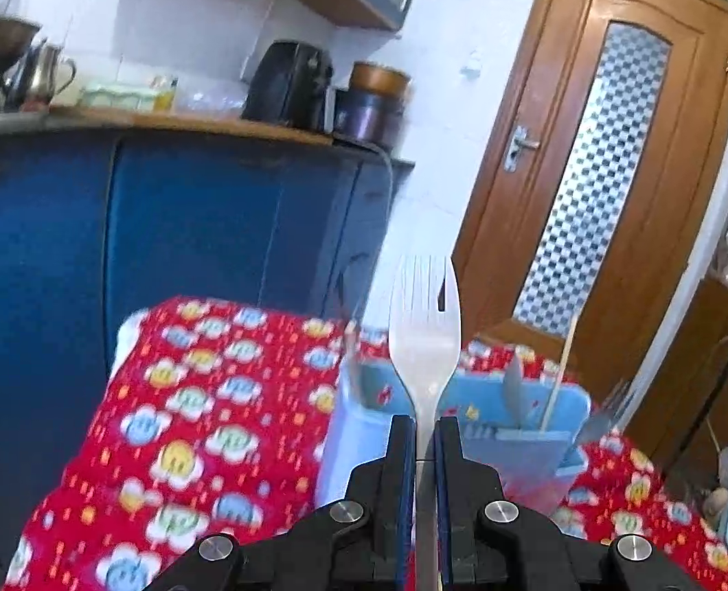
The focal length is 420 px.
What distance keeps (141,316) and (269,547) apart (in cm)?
55.4

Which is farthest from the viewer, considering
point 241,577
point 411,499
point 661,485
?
point 661,485

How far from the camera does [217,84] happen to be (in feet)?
4.015

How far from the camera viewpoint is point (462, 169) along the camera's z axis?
1547 mm

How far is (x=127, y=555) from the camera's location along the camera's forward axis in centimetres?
18.9

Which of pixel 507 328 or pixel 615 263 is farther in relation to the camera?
pixel 507 328

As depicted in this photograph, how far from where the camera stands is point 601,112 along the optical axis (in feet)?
4.191

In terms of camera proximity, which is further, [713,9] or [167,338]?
[713,9]

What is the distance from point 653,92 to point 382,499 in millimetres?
1706

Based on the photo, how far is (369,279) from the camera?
5.799 ft

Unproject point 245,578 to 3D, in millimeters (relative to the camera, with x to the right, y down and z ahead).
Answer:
(-23, 50, 62)

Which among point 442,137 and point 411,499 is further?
point 442,137

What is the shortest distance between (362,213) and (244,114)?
53.0 cm

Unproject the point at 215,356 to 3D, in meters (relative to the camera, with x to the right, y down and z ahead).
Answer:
(-0.155, 0.061, 0.417)

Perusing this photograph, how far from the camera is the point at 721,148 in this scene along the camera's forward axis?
108.0 cm

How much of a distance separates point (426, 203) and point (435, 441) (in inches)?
62.86

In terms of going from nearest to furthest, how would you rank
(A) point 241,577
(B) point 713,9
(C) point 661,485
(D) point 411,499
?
(A) point 241,577 → (D) point 411,499 → (C) point 661,485 → (B) point 713,9

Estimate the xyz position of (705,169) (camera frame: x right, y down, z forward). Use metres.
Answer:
(1.222, -0.493, 1.132)

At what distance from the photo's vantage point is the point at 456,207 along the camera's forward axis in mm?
1591

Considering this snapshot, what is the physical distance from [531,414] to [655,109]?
1.490 m

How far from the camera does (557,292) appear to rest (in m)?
1.501

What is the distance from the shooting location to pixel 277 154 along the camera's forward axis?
90.9 centimetres

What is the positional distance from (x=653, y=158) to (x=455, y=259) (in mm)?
872
